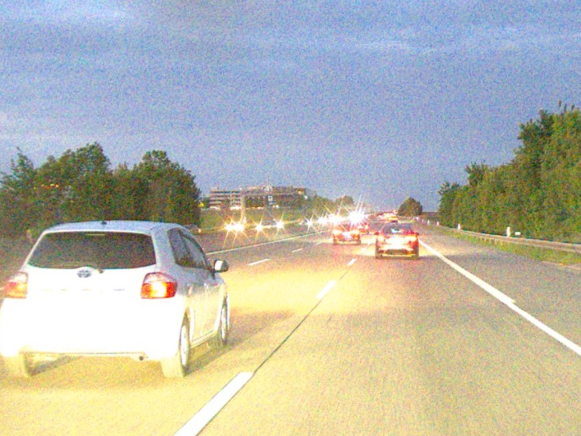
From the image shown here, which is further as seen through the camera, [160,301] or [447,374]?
[447,374]

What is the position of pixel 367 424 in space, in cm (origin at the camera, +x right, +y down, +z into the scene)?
(59, 150, 849)

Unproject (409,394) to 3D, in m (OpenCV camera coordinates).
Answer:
(1.06, 1.51, 9.91)

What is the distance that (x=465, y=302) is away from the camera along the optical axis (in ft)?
70.7

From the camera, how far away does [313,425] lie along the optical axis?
27.4 feet

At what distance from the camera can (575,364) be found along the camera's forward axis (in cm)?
1197

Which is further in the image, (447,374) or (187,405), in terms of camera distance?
(447,374)

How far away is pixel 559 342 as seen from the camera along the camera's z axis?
14.1 m

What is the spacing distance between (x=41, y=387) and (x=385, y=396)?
326 cm

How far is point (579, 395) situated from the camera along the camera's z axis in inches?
391

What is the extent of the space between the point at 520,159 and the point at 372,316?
62156mm

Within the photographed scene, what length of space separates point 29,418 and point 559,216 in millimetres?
52164

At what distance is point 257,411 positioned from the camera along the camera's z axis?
920 cm

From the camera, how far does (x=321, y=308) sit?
20.0 m

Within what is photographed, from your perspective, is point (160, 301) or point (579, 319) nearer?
point (160, 301)

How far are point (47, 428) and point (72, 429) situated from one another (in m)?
0.21

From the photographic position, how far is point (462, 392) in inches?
399

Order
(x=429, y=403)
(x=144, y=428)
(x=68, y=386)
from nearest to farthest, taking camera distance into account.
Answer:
(x=144, y=428), (x=429, y=403), (x=68, y=386)

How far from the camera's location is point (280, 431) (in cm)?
822

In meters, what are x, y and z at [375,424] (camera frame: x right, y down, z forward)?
(0.66, 1.51, 8.50)

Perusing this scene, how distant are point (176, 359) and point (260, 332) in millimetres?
4969

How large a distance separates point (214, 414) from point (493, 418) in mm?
2235

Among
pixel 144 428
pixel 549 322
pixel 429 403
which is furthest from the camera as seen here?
pixel 549 322
